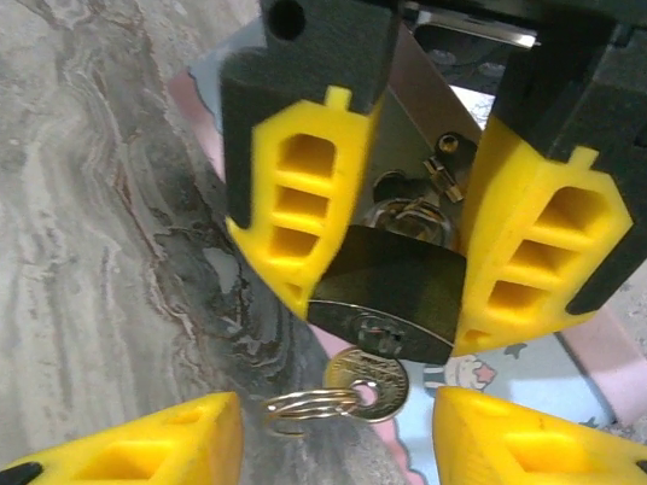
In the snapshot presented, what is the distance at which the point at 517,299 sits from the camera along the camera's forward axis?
9.4 cm

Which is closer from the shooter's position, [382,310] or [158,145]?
[382,310]

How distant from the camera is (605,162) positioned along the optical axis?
0.068m

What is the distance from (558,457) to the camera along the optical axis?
0.072 metres

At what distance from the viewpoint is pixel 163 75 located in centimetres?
24.0

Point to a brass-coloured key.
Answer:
(371, 381)

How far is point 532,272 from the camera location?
86 millimetres

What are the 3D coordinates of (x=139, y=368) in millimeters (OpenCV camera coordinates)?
(-59, 41, 153)

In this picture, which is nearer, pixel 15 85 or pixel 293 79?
pixel 293 79

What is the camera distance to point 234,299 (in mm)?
203

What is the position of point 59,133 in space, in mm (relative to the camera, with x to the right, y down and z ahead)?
(-96, -40, 172)

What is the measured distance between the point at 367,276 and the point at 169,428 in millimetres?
46

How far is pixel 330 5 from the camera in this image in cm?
6.2

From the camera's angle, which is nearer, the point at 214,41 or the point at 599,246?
the point at 599,246

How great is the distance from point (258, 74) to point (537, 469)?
7.5cm

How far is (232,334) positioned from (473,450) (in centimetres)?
13.7

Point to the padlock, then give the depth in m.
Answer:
[386,294], 0.095 m

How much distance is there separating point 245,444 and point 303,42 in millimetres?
149

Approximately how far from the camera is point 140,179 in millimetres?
193
